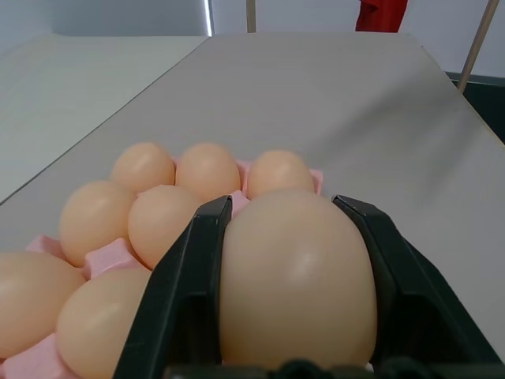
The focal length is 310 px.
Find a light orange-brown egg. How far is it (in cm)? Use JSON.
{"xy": [93, 220], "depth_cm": 14.0}
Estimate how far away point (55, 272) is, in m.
0.120
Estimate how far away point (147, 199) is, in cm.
13.8
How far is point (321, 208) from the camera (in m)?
0.075
